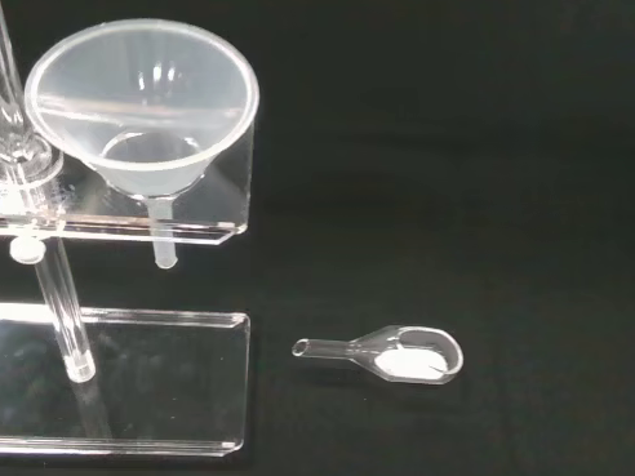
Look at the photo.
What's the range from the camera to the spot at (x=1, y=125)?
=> ~33 cm
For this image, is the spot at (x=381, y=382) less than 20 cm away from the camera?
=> No
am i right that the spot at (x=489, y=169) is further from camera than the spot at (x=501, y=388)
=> Yes
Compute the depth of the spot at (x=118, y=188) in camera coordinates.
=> ~33 cm
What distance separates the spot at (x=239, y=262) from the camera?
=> ~54 cm
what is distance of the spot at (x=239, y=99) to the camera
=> ~32 cm
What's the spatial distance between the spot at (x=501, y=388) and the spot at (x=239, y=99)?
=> ~27 cm
